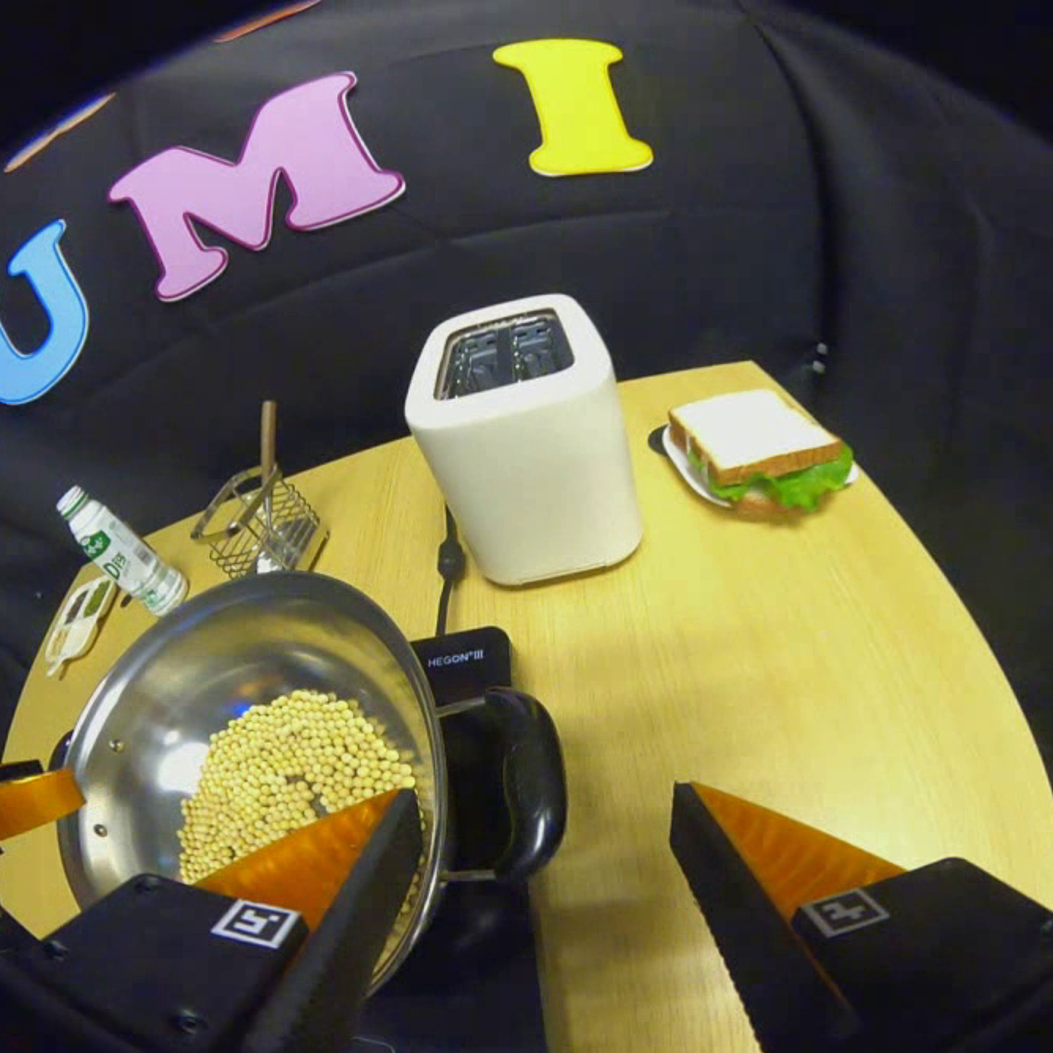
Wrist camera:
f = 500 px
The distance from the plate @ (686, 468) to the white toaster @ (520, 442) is 7.0 inches.
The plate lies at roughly 15.3 inches from the camera.
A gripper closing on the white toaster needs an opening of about 4.6 inches.
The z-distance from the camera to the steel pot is 10.3 inches.
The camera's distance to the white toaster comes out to 10.6 inches.
